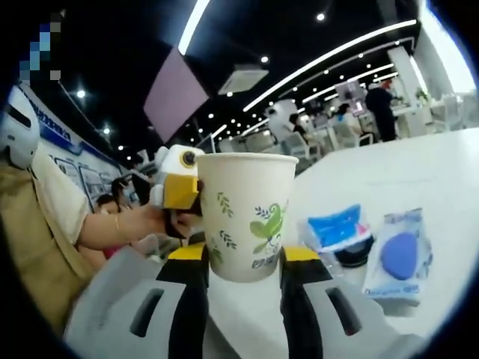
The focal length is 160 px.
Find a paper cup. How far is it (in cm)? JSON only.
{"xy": [248, 186], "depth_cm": 7.8}
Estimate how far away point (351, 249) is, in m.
0.21
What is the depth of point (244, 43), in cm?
217.4
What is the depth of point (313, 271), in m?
0.07
